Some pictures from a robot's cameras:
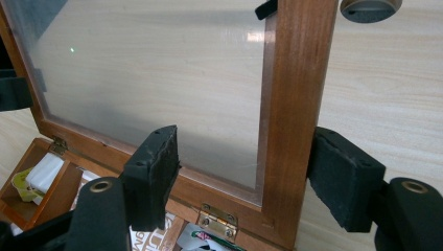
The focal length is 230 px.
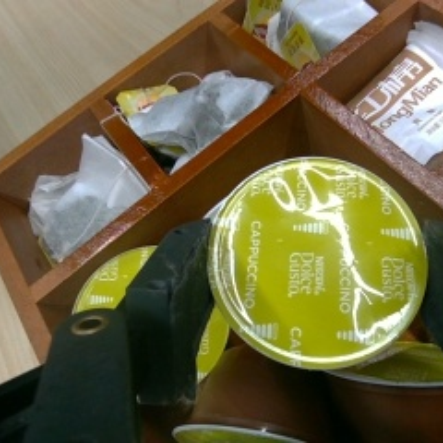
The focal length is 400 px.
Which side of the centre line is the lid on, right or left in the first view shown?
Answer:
left
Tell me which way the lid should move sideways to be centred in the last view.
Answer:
left
